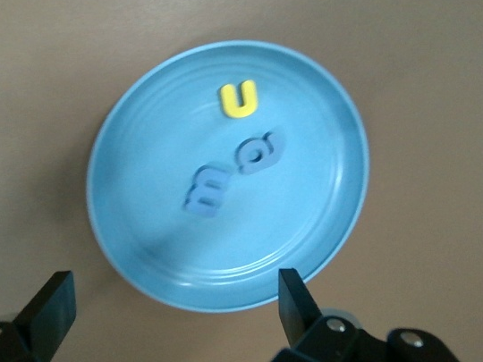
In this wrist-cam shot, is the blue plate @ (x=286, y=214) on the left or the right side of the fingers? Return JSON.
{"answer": "right"}
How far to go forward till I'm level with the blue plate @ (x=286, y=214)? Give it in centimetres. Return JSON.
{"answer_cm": 10.1}
